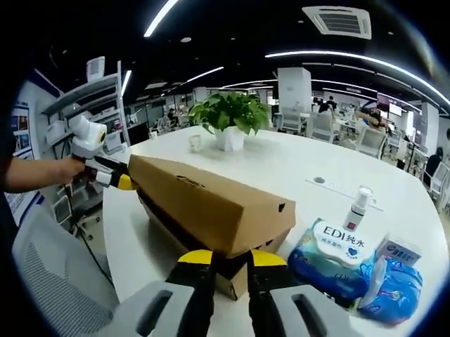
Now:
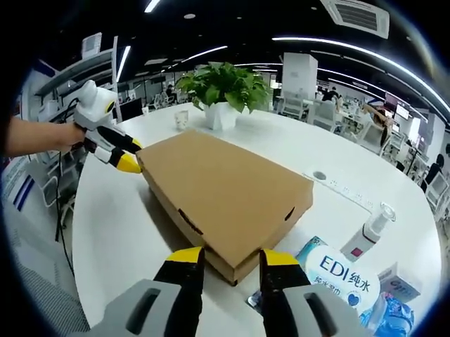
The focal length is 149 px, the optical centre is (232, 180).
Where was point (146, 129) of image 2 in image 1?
[159, 152]
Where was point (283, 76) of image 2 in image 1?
[279, 92]
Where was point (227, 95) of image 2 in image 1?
[236, 120]
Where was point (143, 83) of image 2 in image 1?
[144, 107]
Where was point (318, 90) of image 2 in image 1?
[314, 101]
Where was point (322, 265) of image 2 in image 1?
[325, 231]
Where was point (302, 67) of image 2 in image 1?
[296, 81]
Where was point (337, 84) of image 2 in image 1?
[332, 93]
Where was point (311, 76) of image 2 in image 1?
[305, 88]
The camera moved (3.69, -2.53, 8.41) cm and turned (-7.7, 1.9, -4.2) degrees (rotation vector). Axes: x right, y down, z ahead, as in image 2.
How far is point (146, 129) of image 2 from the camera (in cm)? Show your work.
In image 1: (159, 152)
Lens distortion: too large to triangulate
Depth by eye ≈ 70.5 cm
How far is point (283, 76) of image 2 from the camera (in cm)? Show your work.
In image 1: (279, 92)
Lens distortion: too large to triangulate
Depth by eye ≈ 423.0 cm
